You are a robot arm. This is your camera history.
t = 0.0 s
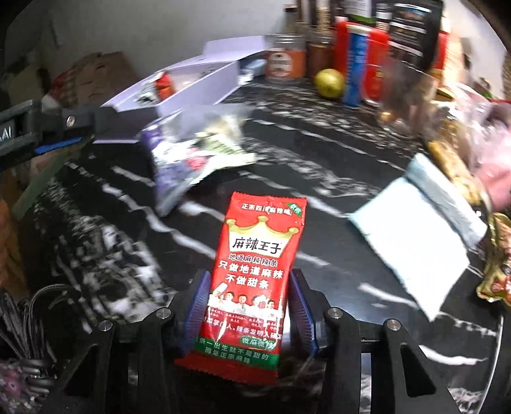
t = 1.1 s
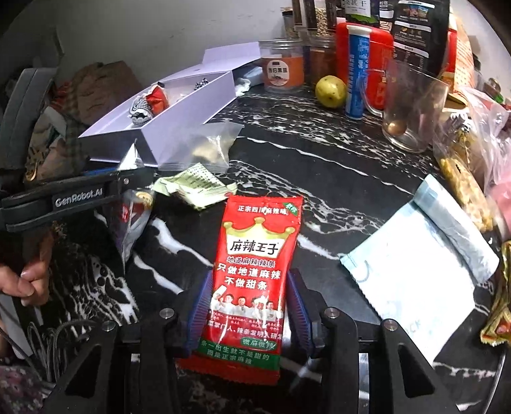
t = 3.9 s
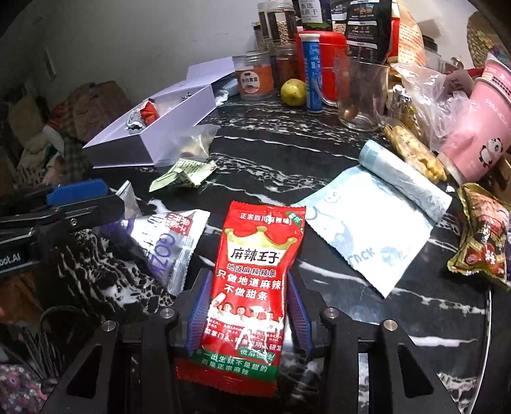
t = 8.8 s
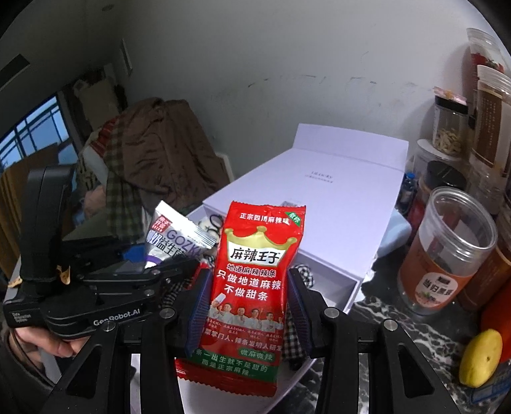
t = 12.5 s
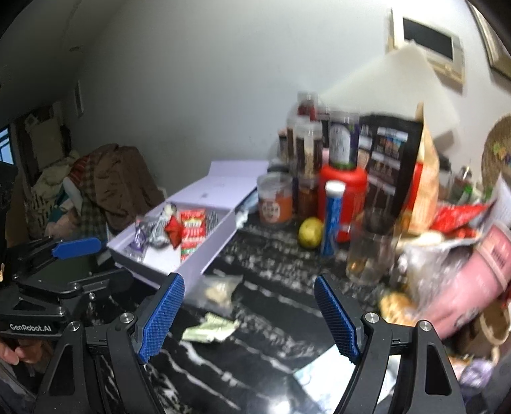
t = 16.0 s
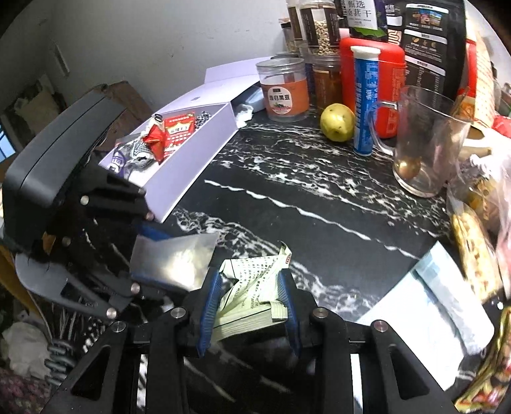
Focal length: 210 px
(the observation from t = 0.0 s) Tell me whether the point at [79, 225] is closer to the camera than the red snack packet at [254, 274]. no
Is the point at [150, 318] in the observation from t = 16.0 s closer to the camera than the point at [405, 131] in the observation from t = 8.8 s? yes
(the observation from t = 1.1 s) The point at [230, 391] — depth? 8.3 centimeters
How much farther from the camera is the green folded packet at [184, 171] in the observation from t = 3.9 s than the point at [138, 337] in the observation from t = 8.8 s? 14.1 centimeters
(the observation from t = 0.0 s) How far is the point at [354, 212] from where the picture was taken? 15.7 centimeters
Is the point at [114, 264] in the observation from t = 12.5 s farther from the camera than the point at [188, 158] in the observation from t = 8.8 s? no
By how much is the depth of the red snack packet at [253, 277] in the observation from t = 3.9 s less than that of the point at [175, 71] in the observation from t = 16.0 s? 51.7 centimeters
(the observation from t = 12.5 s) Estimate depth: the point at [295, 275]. 34.9 centimeters
